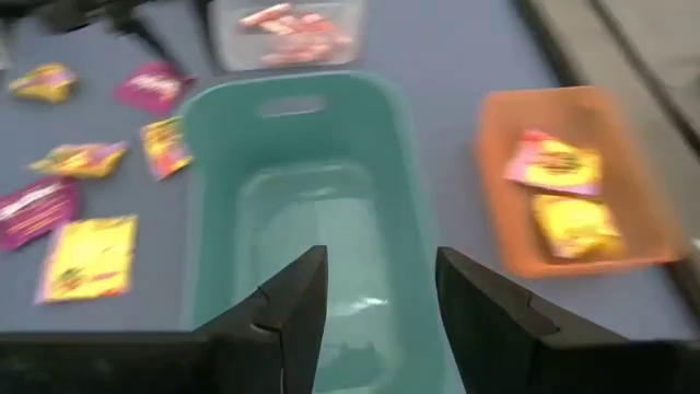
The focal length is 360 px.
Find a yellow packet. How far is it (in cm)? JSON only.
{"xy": [574, 219], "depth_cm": 33.5}
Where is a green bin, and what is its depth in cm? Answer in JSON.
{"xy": [307, 182], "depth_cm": 38.7}
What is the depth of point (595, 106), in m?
0.365
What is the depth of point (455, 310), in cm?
9.0
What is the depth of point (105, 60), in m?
0.479
